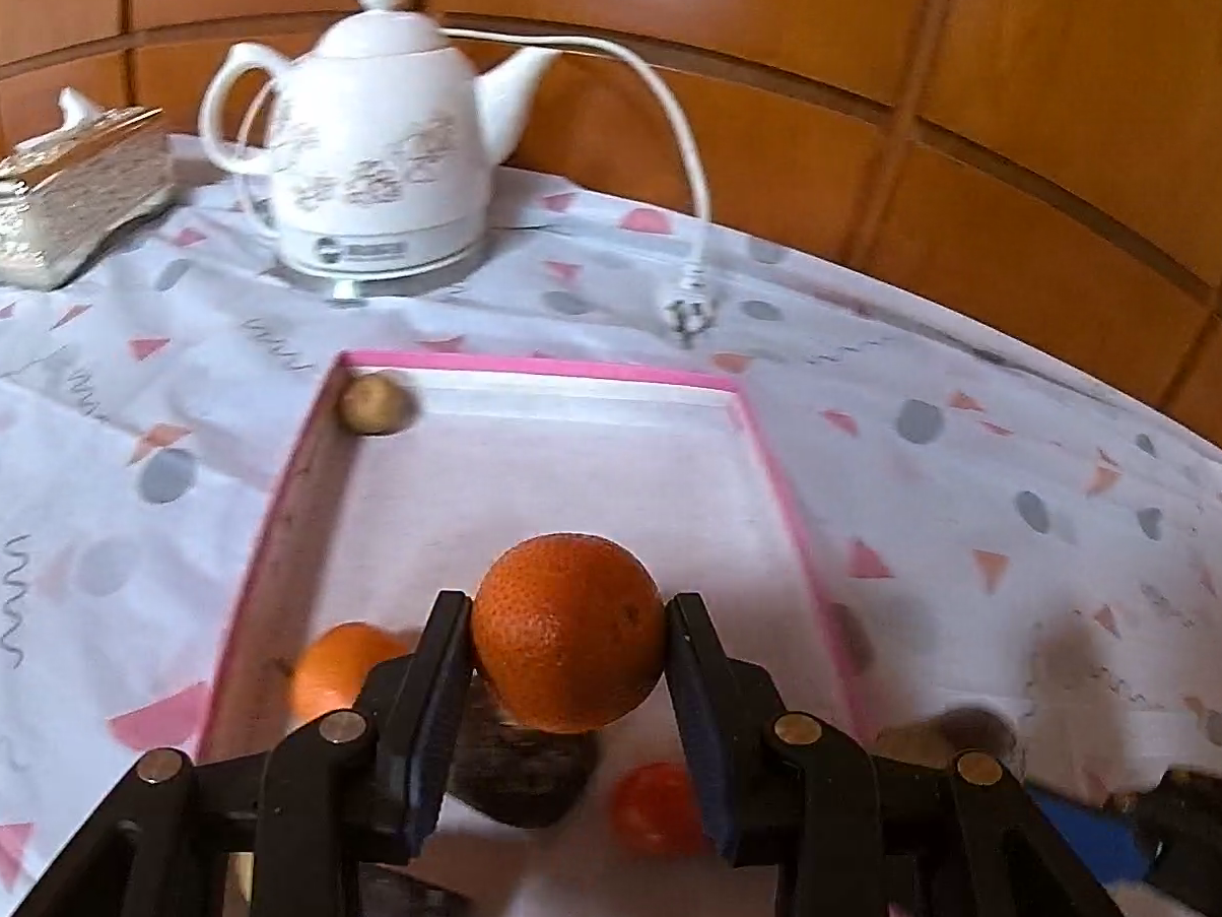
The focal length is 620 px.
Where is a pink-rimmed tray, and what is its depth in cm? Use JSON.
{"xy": [752, 448], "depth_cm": 27.5}
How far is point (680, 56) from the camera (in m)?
0.393
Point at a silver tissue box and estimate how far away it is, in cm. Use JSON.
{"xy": [70, 197], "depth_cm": 33.7}
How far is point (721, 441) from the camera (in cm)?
28.8
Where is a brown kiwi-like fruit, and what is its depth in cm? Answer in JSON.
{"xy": [375, 403], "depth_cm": 25.7}
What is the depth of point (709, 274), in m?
0.445
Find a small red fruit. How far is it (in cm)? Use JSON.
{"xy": [659, 807], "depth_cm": 14.4}
